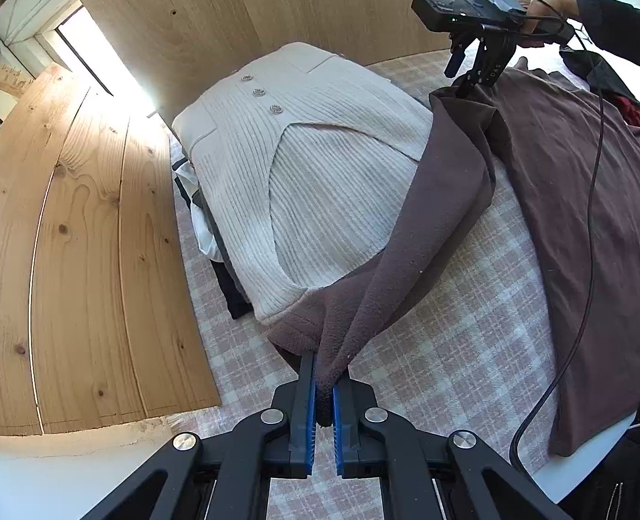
> Is it the point at <220, 207> or the point at <514, 78> that's farther from the camera?
point at <514, 78>
> What is the distance between the camera and the point at <366, 448> (cm)? Number only.
6
> How far off is the point at <382, 126> from whoever took this picture (cm)? Number only.
22
> Could you estimate how far the point at <288, 98> is from the camera (cm)? Number only.
23
